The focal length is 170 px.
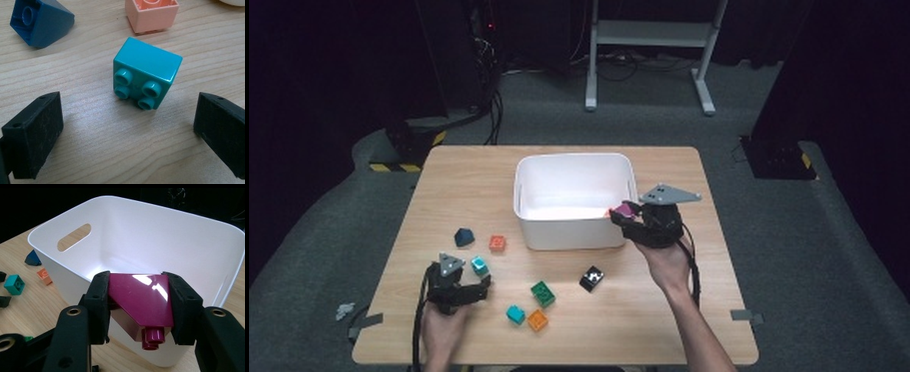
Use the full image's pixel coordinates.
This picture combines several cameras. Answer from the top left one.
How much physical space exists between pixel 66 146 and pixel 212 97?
0.268ft

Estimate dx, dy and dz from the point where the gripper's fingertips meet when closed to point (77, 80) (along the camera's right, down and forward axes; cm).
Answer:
(-3.5, -1.5, 0.2)

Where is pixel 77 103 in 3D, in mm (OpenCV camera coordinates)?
(-30, 7, 108)

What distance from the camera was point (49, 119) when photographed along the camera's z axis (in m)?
0.07

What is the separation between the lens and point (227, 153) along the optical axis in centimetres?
7.0

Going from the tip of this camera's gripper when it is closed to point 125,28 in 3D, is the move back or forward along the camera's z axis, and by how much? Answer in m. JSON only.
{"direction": "forward", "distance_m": 0.029}

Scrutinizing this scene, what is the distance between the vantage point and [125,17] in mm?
150

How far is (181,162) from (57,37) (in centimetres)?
12.5

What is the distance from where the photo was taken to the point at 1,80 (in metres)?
0.11

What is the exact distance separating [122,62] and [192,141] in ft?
0.20

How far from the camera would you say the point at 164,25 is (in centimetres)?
13.5

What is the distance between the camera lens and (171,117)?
10.7 centimetres

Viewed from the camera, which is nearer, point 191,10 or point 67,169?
point 67,169

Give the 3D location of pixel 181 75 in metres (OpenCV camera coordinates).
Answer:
(0.043, -0.012, 0.123)

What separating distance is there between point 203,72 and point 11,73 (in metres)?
0.14

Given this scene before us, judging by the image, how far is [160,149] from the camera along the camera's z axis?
0.10 m

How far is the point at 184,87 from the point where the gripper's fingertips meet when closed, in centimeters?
4.1

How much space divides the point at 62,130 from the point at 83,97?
2.5 cm

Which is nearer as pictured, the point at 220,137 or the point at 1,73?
the point at 220,137

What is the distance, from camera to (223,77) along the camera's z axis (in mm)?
123

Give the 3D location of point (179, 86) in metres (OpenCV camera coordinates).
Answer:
(0.039, -0.004, 0.118)

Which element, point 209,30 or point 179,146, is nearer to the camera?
point 179,146

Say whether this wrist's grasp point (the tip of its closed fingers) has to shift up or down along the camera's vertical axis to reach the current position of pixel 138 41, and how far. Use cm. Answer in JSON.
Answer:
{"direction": "up", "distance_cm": 3.6}

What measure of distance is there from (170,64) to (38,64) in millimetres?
94

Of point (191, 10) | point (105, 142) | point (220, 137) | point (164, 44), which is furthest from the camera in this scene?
point (191, 10)

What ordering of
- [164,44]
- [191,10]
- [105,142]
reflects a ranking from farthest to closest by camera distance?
[191,10] → [164,44] → [105,142]

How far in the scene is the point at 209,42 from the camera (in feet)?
0.46
